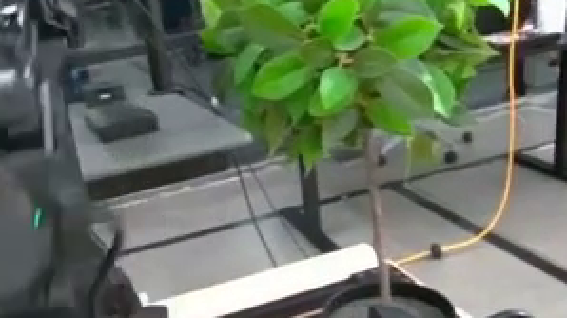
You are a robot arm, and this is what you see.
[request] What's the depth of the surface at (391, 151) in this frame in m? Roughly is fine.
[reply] 3.8 m
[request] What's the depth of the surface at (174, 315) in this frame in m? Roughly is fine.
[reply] 0.8 m
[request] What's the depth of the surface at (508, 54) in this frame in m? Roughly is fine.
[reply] 2.8 m
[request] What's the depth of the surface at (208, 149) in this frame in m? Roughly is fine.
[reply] 1.0 m
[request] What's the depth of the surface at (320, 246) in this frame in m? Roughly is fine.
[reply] 3.0 m
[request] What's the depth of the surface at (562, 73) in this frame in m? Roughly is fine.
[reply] 3.3 m
